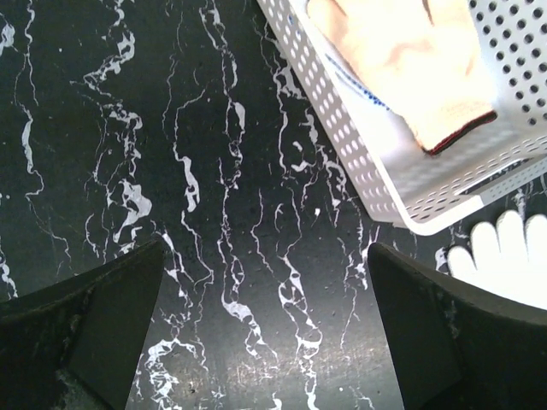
[request] From where this photo was taken, how far away is pixel x=381, y=59? Tell me briefly.
[reply] 301 millimetres or so.
[request] Looking at this photo, is pixel x=21, y=42 or pixel x=398, y=350 farther from where the picture was taken? Tell me briefly.
[reply] Looks like pixel x=21, y=42.
[request] is pixel x=97, y=168 further away than 670 millimetres from cam
[reply] Nope.
[request] For this image, determine the depth of pixel x=460, y=244. Answer in a sentence.
[reply] The depth is 347 millimetres.
[request] Where along the depth axis is pixel x=294, y=57, counting from the camera? Tell me briefly.
[reply] Roughly 309 millimetres.
[request] Guess how far pixel x=509, y=131 is from the lens. Tell me briefly.
[reply] Approximately 353 millimetres.
[request] Can you measure pixel x=381, y=59 to pixel x=97, y=168? Tell me briefly.
[reply] Looks like 280 millimetres.
